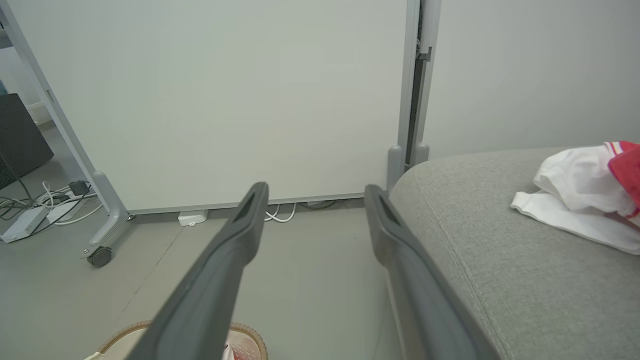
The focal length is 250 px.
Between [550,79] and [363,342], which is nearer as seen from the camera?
[363,342]

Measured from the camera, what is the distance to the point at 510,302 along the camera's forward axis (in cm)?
20.1

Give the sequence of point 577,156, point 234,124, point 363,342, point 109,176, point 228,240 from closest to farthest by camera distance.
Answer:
point 228,240, point 577,156, point 363,342, point 234,124, point 109,176

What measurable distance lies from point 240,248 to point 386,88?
0.645 meters

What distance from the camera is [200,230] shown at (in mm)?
845

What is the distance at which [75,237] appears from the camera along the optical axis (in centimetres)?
87.7

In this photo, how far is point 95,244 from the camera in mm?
730

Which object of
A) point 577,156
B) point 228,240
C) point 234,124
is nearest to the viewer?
point 228,240

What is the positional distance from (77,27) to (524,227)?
3.142 ft

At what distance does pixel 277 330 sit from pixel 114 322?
41.6 cm

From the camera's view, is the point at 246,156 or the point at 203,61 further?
the point at 246,156

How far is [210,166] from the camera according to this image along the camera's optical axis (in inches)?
29.90

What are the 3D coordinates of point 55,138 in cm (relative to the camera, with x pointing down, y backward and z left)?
(-35.7, -204.9, 231.8)

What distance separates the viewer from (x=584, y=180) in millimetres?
246

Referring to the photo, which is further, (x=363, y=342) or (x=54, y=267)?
(x=54, y=267)

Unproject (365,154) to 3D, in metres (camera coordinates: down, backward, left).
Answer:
(-0.072, -0.736, -0.143)

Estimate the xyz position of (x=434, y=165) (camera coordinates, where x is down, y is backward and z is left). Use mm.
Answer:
(-22, -416, -198)

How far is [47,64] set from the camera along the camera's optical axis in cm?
60.0

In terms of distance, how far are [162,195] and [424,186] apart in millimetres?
822

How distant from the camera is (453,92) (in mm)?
635

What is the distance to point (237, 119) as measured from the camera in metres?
0.679

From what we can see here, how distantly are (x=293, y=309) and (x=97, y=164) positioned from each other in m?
0.759

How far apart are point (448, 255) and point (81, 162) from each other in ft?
3.413
